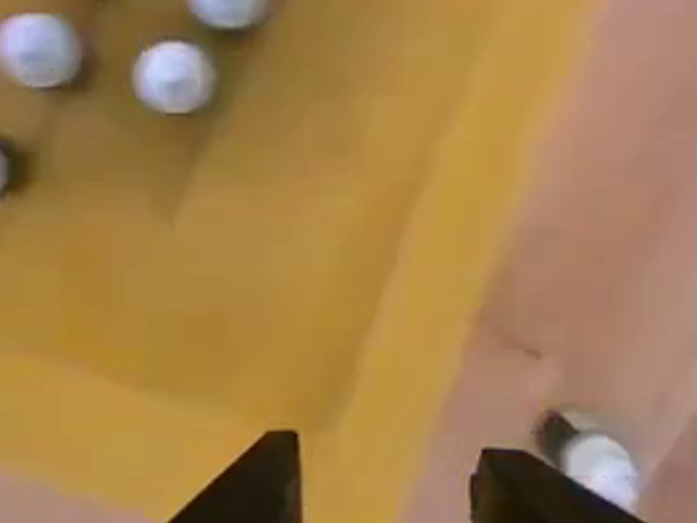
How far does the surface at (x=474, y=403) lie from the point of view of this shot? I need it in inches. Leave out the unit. 10.8
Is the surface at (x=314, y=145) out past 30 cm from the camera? no
